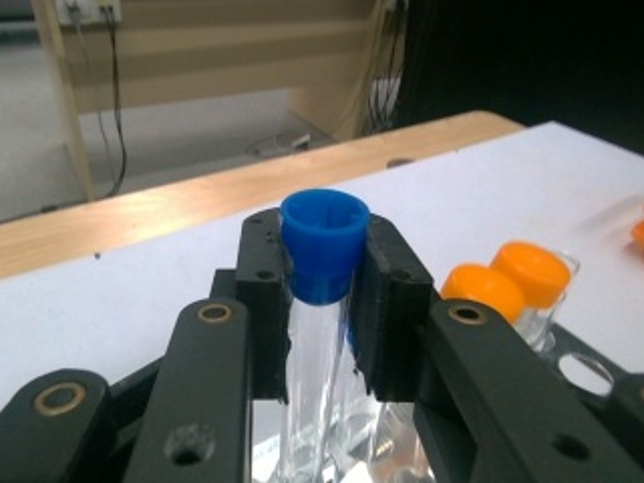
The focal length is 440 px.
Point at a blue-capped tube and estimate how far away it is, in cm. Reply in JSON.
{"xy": [325, 216], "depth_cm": 10.5}
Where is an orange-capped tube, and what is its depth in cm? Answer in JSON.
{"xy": [477, 284], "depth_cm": 12.0}
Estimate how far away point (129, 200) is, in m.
0.42
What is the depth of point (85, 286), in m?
0.29
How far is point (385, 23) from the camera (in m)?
1.65
